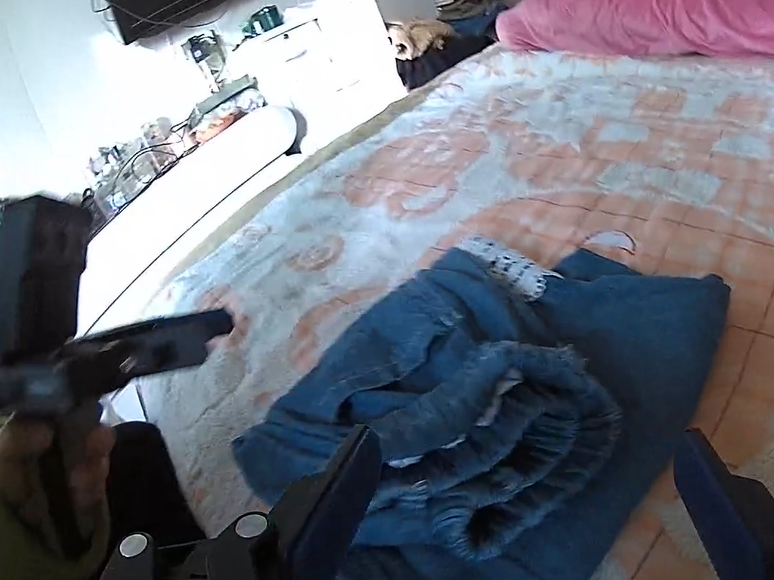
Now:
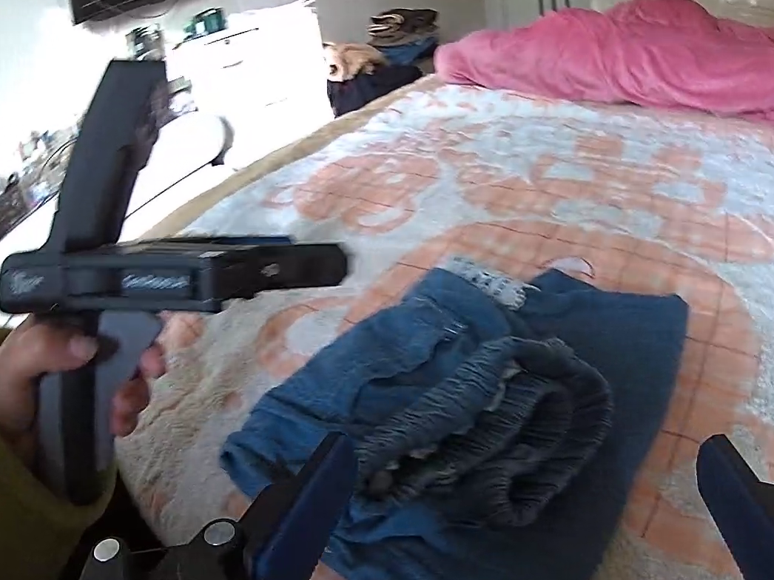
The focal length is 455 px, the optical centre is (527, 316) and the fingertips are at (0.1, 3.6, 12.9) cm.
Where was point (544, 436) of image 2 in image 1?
[540, 456]
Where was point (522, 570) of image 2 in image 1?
out of view
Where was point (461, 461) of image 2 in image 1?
[434, 481]
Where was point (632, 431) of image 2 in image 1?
[643, 451]
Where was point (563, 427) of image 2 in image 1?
[562, 446]
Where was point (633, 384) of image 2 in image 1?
[655, 390]
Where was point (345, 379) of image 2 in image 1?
[332, 391]
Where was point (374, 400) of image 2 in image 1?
[366, 407]
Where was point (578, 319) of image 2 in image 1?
[600, 313]
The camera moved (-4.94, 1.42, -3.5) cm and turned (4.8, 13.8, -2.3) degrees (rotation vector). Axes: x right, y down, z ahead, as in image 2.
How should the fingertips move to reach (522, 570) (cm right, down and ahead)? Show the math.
Same point in image 1: out of view, so can't triangulate
Depth ≈ 15.8 cm
Right of the camera ≈ -0.2 cm
Down from the camera ≈ 10.0 cm
Offset = (right, down, depth) - fingertips = (-0.2, 10.0, 15.8) - (0.1, 3.6, 12.9) = (-0.3, 6.4, 2.9) cm
Would closing now pinch that exact spot? no
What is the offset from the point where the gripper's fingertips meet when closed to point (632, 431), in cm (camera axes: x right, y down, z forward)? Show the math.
Same point in image 1: (643, 451)
Lens distortion: small
With the camera's turn undone = (643, 451) rotated by (-4.8, -13.8, 2.3) degrees = (526, 491)
Shift in x = 526 - 632 = -106 px
Pixels from centre = 526 - 527 = -1 px
Depth = (focal length · move right - pixels from centre · move ahead) / shift = (455 · (-4.94) - (-1) · (-3.5)) / (-106) = (-2247.7 - 3.5) / (-106) = -2251.2 / (-106) = 21.2 cm
Right of the camera ≈ 5.1 cm
Down from the camera ≈ 5.6 cm
Offset = (right, down, depth) - fingertips = (5.1, 5.6, 21.2) - (0.1, 3.6, 12.9) = (5.0, 2.0, 8.3) cm
Would closing now pinch that exact spot? no
